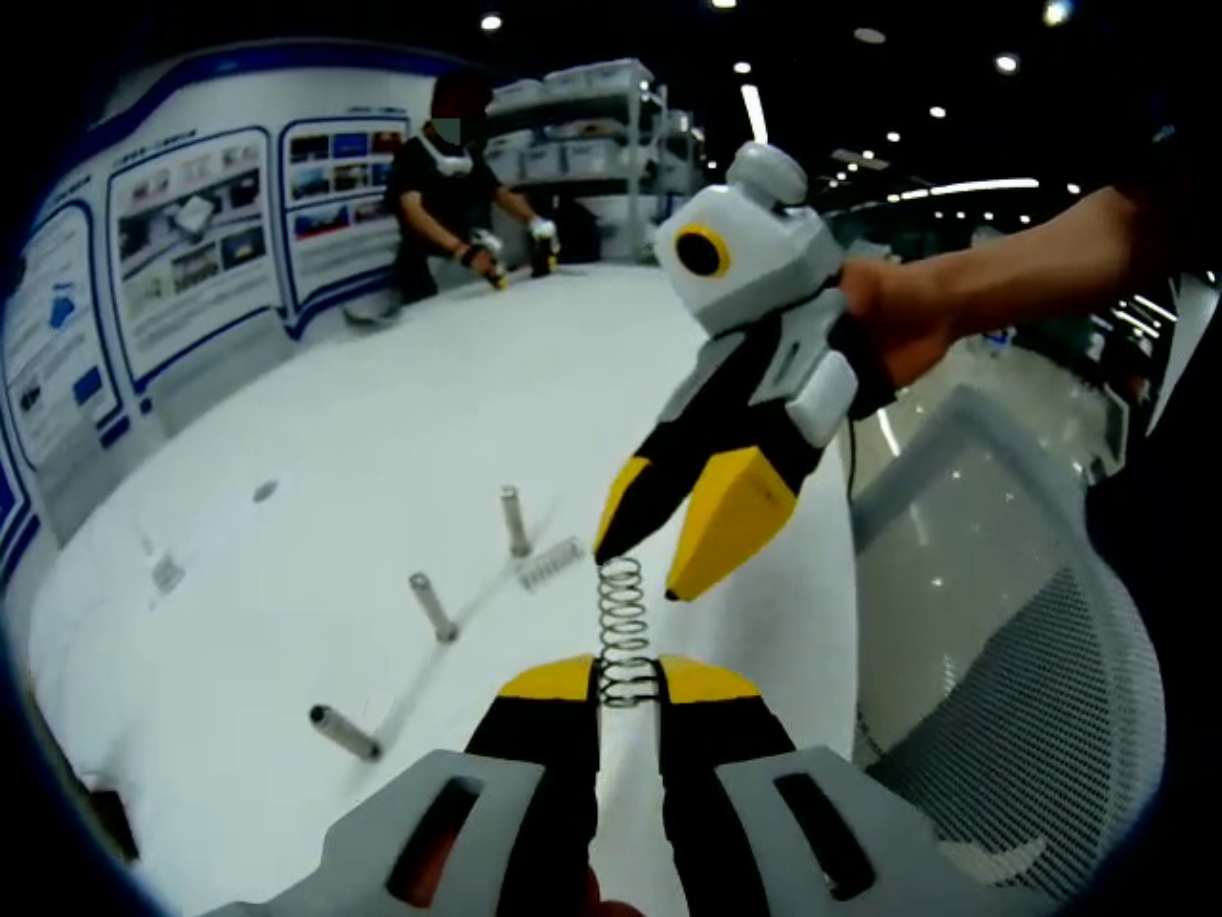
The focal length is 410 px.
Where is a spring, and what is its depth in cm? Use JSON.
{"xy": [566, 553], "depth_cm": 28.7}
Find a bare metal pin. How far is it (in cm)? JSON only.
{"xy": [520, 545], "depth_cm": 28.6}
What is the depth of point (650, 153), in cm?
219.4
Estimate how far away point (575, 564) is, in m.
0.286
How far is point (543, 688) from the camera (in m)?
0.083
